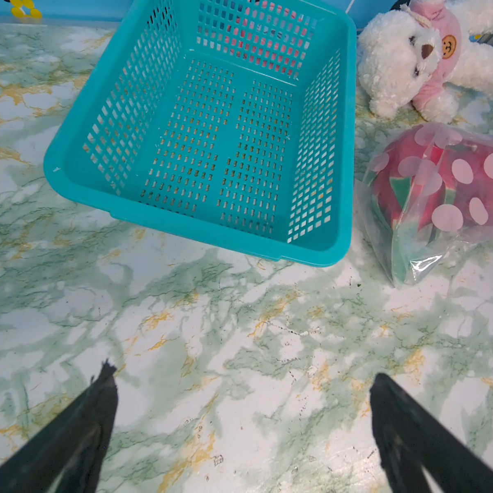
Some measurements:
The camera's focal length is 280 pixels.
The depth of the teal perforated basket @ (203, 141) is 14.9 inches.
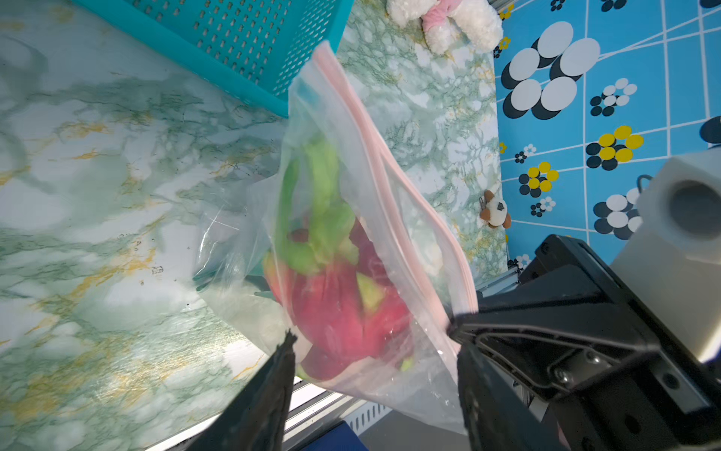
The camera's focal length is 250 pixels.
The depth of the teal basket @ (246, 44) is 12.3 inches.
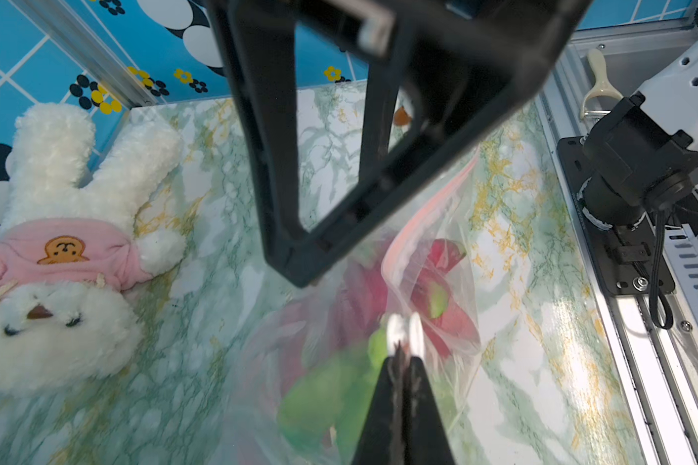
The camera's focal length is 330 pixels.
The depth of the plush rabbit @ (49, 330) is 12.7 inches.
